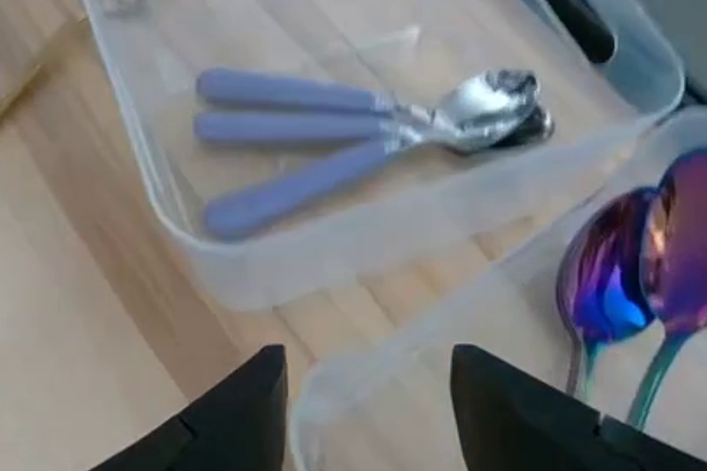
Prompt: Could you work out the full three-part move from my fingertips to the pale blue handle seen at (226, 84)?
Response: left: 2.3 in; up: 1.7 in; forward: 7.2 in

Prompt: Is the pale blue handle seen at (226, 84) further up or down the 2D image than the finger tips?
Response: up

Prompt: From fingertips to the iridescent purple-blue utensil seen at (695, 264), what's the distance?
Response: 5.8 in

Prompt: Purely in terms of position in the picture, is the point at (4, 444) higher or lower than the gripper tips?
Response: lower

